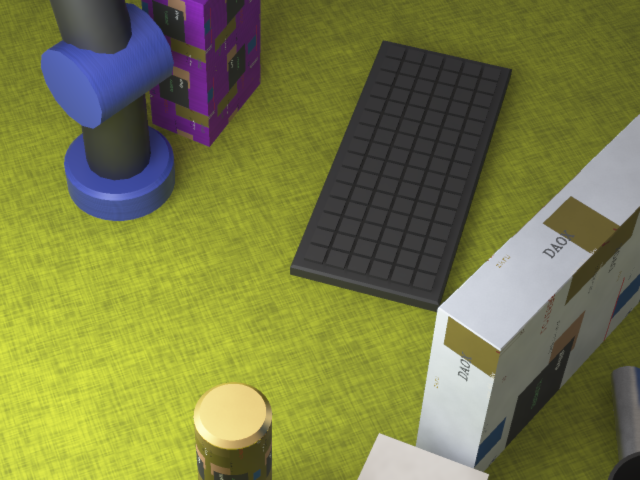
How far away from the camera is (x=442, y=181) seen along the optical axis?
1.219 m

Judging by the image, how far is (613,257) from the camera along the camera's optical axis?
1004 mm

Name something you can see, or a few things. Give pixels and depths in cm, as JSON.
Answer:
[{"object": "keyboard", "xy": [404, 177], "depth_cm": 122.0}]

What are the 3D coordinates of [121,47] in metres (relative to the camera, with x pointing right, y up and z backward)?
(-0.158, 0.153, -1.085)

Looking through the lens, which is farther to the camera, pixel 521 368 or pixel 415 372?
pixel 415 372

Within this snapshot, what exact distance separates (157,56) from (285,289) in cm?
22.2

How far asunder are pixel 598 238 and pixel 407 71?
39.5cm

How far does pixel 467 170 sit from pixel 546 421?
0.846ft

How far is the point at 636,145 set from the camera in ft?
3.364

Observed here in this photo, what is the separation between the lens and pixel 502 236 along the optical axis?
1202 mm

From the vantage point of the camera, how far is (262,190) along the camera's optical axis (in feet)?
4.029

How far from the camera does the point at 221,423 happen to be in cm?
91.4

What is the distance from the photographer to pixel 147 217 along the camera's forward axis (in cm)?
120.3

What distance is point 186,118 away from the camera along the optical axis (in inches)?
49.05

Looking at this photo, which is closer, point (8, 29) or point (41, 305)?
point (41, 305)

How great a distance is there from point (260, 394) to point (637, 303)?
386mm

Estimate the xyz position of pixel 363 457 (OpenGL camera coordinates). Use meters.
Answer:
(0.034, -0.168, -1.054)

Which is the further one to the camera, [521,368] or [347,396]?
[347,396]
